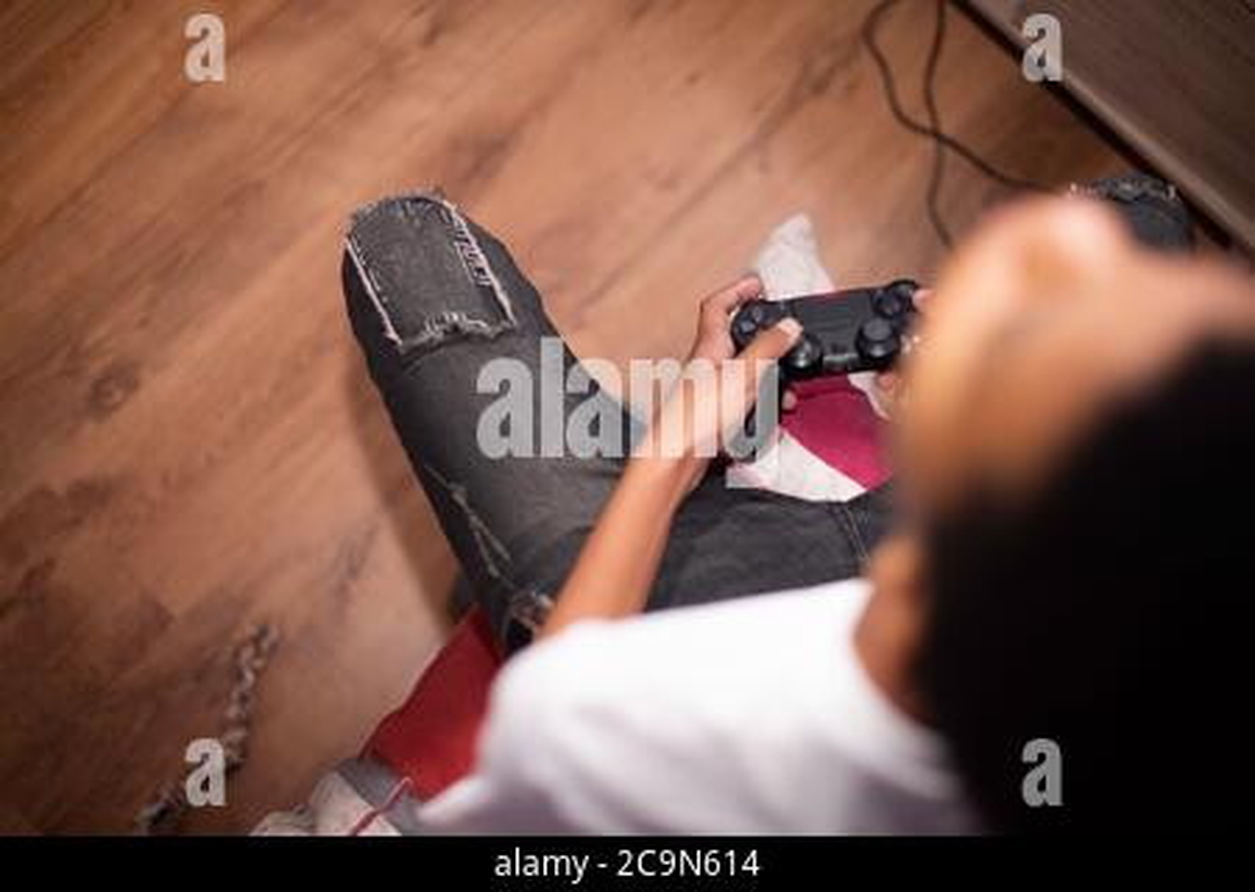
The game controller at [838, 330] lies at roughly 4.4 feet from the camera.
The Euclidean distance from the grey ripped jeans at [545, 500] to the game controller at [838, 330] measures 0.9 feet.
The grey ripped jeans has a depth from the camera of 4.1 feet.
